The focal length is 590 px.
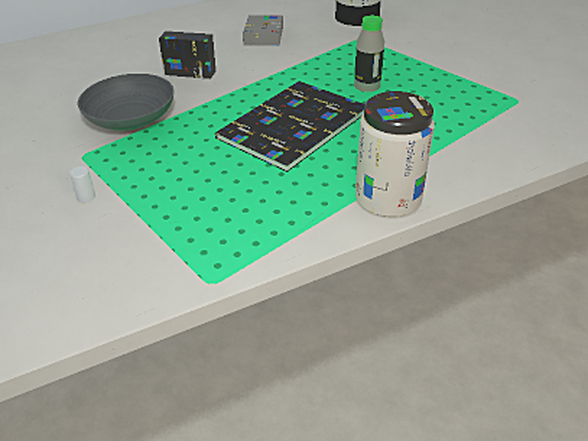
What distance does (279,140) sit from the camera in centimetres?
82.1

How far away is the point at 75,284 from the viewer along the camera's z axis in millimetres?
630

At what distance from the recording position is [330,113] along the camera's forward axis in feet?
2.875

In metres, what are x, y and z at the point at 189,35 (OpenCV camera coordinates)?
(-0.177, -0.312, 0.958)

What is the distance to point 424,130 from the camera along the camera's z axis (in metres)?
0.646

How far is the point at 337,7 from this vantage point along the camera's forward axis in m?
1.152

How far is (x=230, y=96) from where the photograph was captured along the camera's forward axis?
0.941 m

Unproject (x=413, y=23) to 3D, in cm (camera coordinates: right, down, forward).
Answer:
(23.2, -38.6, 114.9)

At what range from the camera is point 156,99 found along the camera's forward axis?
91.4 cm

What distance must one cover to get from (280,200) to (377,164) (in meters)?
0.138

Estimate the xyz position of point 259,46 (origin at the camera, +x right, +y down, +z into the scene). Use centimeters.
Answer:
(-6.7, -32.7, 108.2)

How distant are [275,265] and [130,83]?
45.6 cm

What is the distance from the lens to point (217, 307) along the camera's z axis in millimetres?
623

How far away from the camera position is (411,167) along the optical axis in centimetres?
66.4
